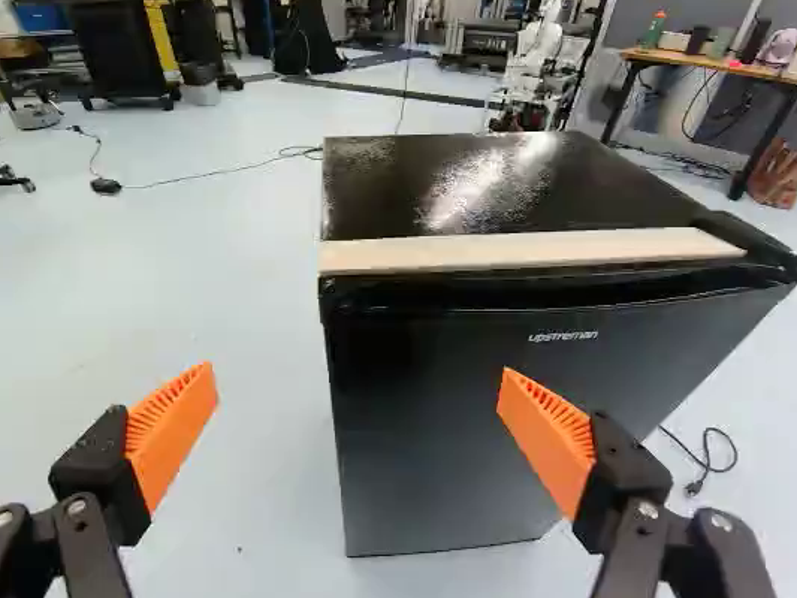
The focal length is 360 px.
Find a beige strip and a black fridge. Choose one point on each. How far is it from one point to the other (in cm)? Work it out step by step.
Beige strip: pixel (468, 251), depth ≈ 35.8 cm
Black fridge: pixel (621, 337), depth ≈ 37.0 cm
Offset across the image ≈ 18.5 cm
Depth offset = 37.0 - 35.8 = 1.2 cm
Distance = sqrt(offset across the image^2 + depth offset^2) = sqrt(18.5^2 + 1.2^2) = 18.5 cm
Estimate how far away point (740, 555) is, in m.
0.088
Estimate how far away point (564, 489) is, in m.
0.126
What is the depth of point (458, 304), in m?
0.331
